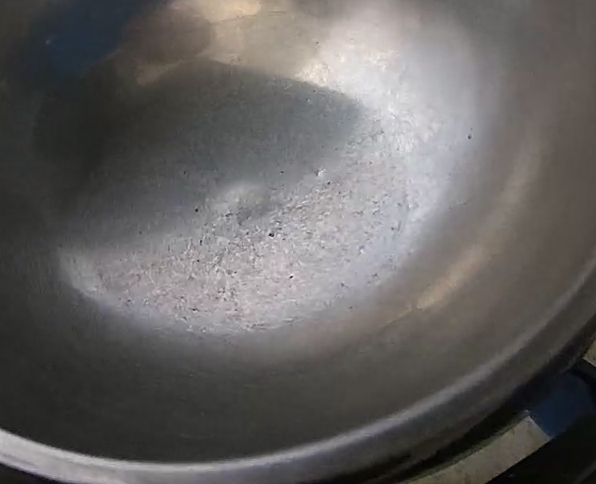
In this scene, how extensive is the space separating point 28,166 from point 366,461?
0.09 metres

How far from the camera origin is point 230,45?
12.9 centimetres

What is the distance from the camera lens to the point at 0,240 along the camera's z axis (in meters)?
0.10

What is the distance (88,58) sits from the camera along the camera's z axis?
0.402ft

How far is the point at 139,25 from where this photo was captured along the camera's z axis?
0.13m

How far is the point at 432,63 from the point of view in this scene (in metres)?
0.11

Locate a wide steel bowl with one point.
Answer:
[242,150]

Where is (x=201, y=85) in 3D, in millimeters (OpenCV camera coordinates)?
(-22, -34, 128)

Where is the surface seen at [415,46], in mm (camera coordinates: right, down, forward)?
(23, -39, 113)

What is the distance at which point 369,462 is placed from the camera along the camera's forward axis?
0.170 ft

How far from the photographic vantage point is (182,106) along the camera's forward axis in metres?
0.13

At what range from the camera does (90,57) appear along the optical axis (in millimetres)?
123

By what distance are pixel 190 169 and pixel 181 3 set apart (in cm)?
4.0
